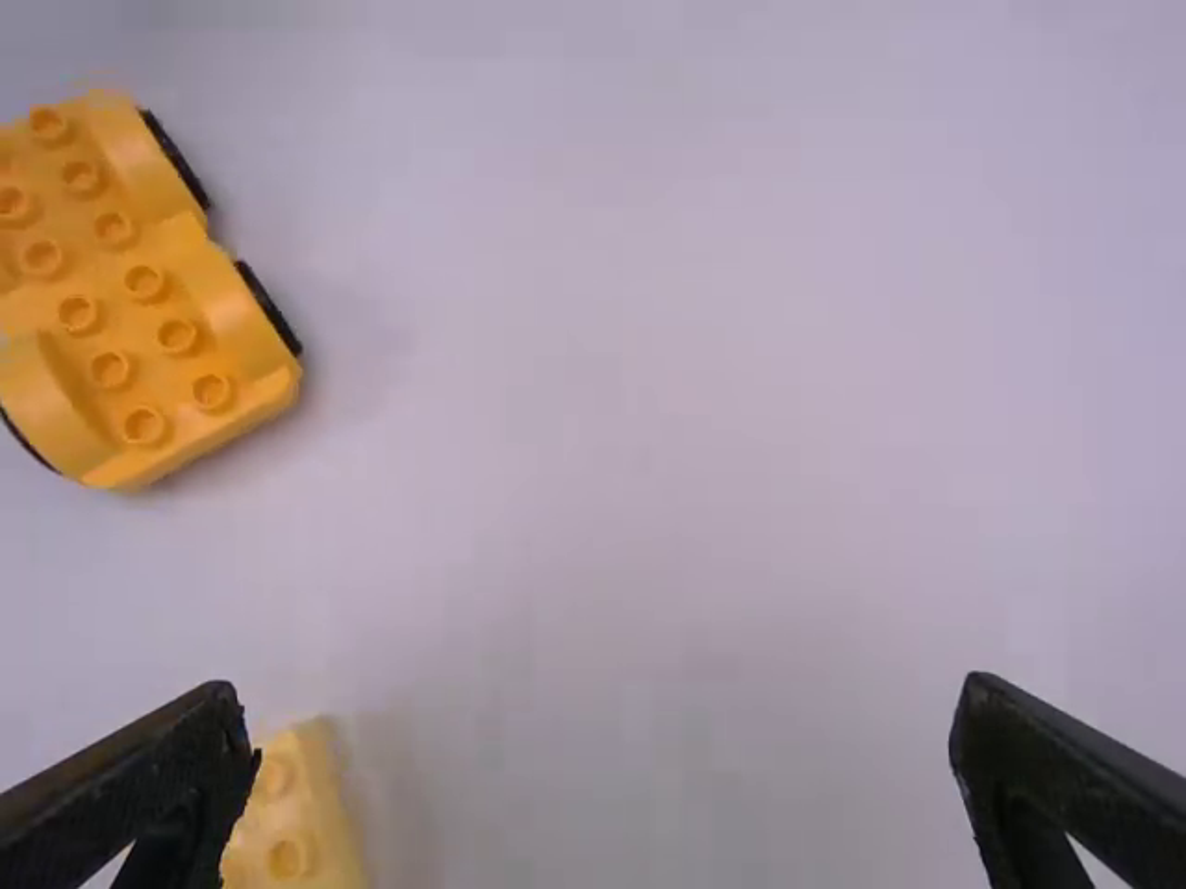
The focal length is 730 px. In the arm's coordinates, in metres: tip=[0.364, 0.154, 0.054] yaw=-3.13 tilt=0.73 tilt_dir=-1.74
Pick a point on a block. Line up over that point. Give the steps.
Block: at (293, 838)
Where the gripper would land: (544, 685)
Error right in the picture ≈ -0.053 m
Error up in the picture ≈ -0.028 m
Picture right, in the arm's axes = (cos(yaw), sin(yaw)) = (cos(-3.13), sin(-3.13)) = (-1.000, -0.012)
Picture up, in the arm's axes = (-sin(yaw), cos(yaw)) = (0.012, -1.000)
Move = error right × picture right + error up × picture up = -0.053 × (-1.000, -0.012) + (-0.028) × (0.012, -1.000) = (0.053, 0.029) m
Target = tip + move = (0.364, 0.154) + (0.053, 0.029) = (0.417, 0.183) m
Distance to move = √(0.053² + 0.029²) = 0.060 m
Lined up to begin with (within 0.02 m)? 0.060 ≥ 0.02, so no
